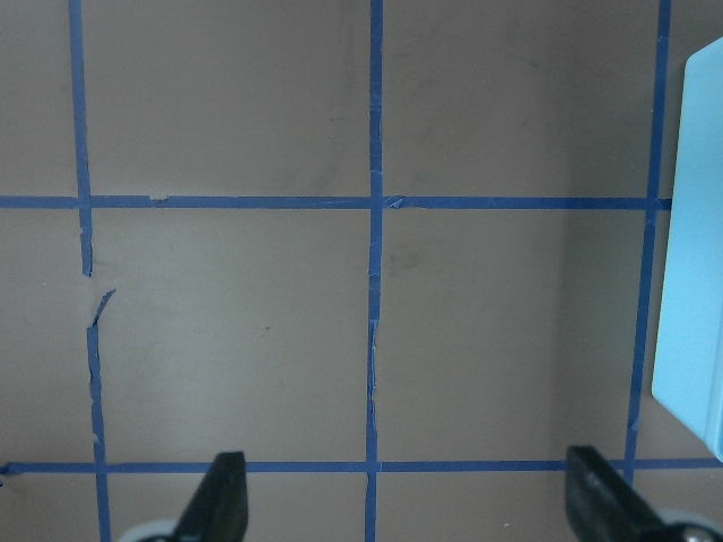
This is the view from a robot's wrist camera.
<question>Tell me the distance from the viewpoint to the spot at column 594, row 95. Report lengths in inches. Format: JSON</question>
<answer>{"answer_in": 17.3}</answer>
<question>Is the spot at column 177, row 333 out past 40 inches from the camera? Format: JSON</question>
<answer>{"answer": false}</answer>
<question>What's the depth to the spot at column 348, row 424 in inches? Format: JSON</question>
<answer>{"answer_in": 18.7}</answer>
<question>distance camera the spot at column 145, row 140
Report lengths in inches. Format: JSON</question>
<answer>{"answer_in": 17.1}</answer>
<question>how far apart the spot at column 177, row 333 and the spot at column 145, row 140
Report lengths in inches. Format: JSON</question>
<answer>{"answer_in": 6.6}</answer>
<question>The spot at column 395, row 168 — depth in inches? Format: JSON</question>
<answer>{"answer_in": 17.5}</answer>
